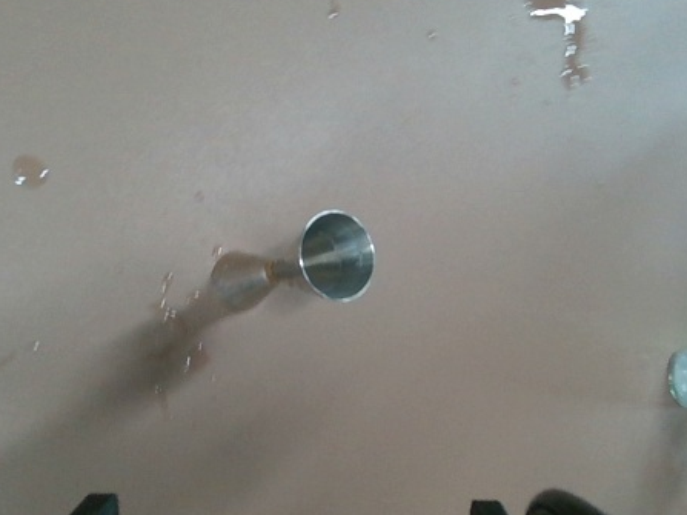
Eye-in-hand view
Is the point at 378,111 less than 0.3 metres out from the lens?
Nope
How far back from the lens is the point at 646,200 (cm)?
About 74.5 centimetres
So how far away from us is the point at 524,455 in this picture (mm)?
About 550 millimetres
